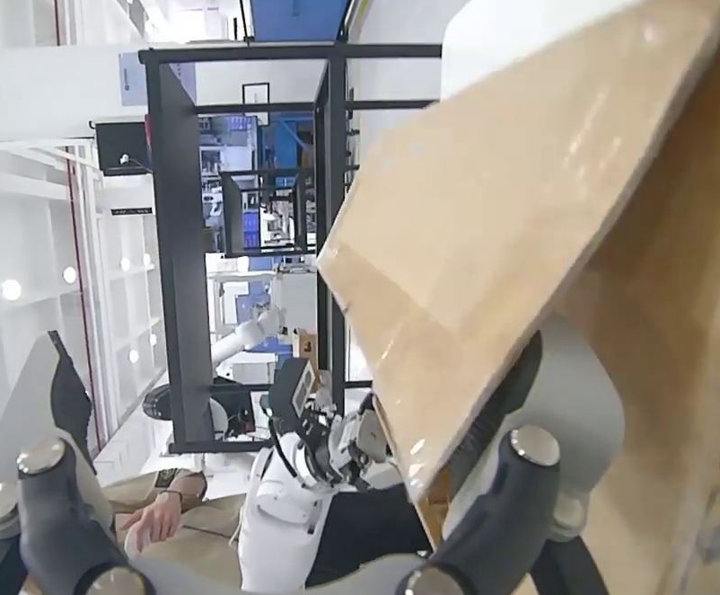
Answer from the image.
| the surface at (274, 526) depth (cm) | 55.0 |
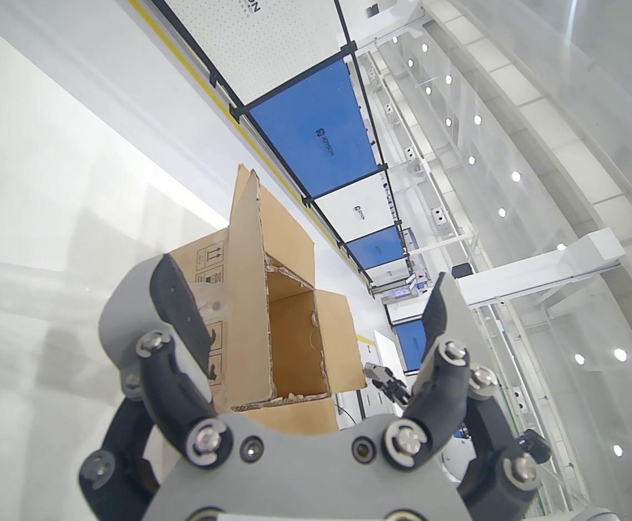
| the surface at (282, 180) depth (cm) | 298.5 |
